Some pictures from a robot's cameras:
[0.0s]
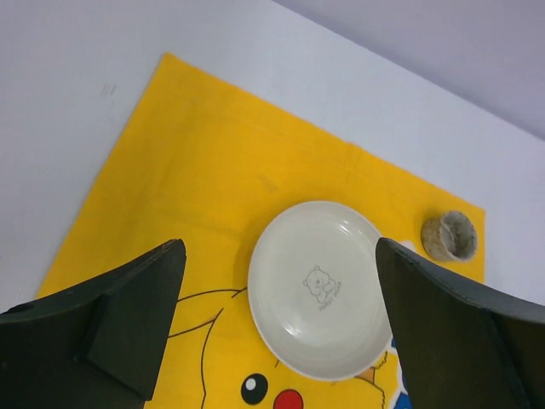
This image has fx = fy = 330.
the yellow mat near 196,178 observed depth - 37.6 centimetres
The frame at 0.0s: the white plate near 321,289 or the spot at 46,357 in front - The spot at 46,357
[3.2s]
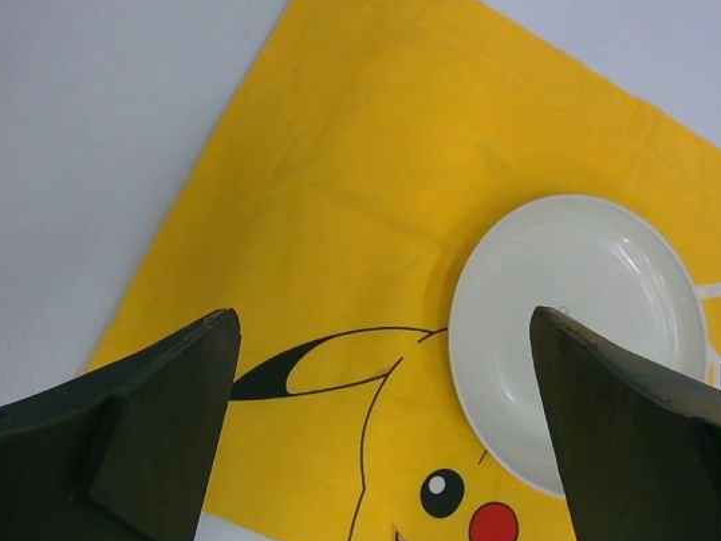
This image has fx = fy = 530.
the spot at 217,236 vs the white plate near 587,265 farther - The white plate near 587,265
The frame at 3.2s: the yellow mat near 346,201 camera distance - 33.8 centimetres
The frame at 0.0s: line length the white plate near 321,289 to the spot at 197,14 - 38.9 centimetres
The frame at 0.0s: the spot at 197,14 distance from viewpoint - 43.7 centimetres
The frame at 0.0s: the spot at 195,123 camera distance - 39.3 centimetres
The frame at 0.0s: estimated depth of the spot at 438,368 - 9.0 centimetres
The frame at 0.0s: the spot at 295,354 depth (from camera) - 35.6 centimetres
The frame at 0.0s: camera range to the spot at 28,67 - 34.1 centimetres
